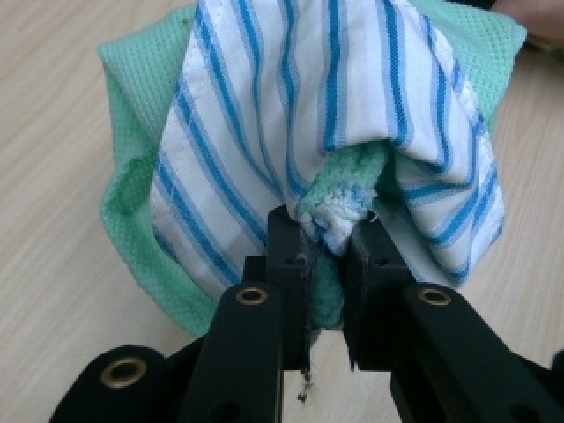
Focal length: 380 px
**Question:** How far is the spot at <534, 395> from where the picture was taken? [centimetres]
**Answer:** about 4.8cm

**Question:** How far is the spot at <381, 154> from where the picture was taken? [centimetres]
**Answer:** about 8.5cm

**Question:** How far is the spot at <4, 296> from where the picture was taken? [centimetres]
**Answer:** about 20.5cm

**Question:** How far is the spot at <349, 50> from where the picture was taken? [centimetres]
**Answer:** about 7.8cm

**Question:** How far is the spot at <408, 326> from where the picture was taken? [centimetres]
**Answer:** about 6.9cm

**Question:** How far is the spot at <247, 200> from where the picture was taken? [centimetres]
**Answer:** about 10.1cm

